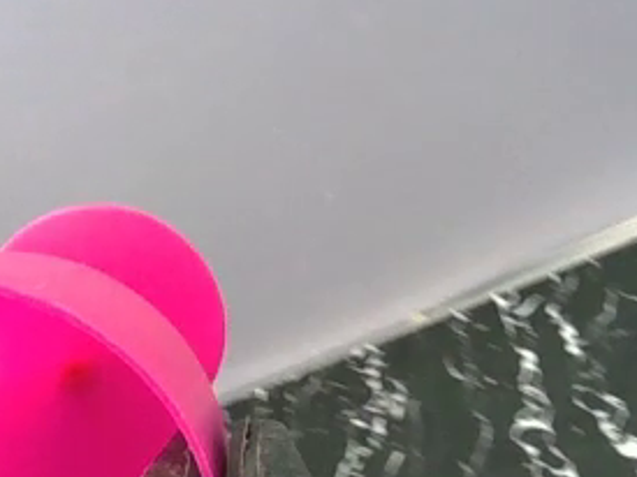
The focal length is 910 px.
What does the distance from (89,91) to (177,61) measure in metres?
0.070

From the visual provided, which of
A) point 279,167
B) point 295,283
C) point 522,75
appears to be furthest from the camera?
point 295,283

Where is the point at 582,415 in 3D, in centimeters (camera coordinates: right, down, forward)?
(17.4, 11.7, 59.9)

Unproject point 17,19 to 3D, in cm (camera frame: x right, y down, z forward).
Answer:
(-20.5, -14.8, 62.5)

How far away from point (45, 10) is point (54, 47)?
0.027 m

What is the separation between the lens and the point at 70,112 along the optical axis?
67.0 cm

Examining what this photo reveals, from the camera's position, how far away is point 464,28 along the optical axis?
621 mm

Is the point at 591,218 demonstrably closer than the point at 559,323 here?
No

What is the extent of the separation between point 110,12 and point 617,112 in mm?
355

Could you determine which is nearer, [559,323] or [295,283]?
[559,323]

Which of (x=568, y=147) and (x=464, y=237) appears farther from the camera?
(x=464, y=237)

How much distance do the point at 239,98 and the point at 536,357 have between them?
28.1 cm

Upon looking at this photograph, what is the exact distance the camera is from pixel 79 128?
0.678m

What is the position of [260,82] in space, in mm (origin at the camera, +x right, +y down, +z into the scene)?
(-41, -108, 650)

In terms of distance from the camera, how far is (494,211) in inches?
28.15

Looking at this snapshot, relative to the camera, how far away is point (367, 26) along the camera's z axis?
62.1 centimetres

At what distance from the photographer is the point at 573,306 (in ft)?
2.191

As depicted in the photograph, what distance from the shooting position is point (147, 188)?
2.334 ft

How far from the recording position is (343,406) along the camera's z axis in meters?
0.730

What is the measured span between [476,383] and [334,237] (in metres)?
0.162

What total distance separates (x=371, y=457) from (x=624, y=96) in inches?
12.30

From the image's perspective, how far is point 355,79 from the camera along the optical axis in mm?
646

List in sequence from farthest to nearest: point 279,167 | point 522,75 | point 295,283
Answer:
1. point 295,283
2. point 279,167
3. point 522,75
